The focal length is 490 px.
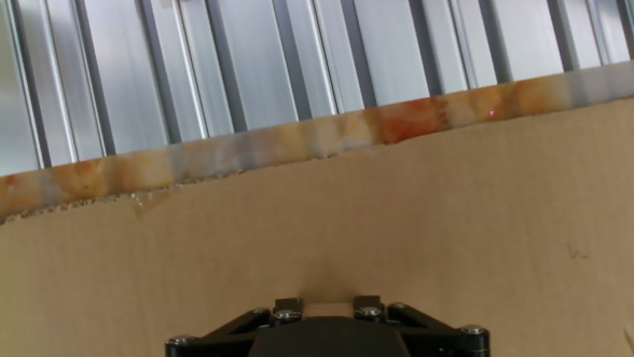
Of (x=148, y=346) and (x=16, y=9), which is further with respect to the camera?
(x=16, y=9)

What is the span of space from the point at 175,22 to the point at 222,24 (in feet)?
0.095

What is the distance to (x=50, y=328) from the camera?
28.7 centimetres

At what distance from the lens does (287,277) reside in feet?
0.926

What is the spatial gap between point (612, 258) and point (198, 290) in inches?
9.37

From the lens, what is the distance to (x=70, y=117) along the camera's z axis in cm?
30.0

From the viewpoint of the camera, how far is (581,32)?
0.288 meters

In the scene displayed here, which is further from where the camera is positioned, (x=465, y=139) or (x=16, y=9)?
(x=16, y=9)

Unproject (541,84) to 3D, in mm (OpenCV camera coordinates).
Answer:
(133, -56, 286)

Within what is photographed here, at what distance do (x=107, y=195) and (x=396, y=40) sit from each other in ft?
0.643

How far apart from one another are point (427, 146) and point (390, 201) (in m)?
0.039

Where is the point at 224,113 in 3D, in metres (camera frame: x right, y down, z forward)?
(-0.056, -0.039, 0.296)

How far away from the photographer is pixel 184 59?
298 millimetres

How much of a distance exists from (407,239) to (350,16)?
138mm

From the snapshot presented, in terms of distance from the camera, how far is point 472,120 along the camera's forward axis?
287 mm

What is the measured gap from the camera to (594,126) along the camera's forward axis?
0.279 metres

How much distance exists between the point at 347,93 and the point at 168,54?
111mm

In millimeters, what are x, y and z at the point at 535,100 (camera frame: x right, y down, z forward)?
(129, -46, 286)

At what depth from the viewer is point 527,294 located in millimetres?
275

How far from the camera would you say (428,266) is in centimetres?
27.9
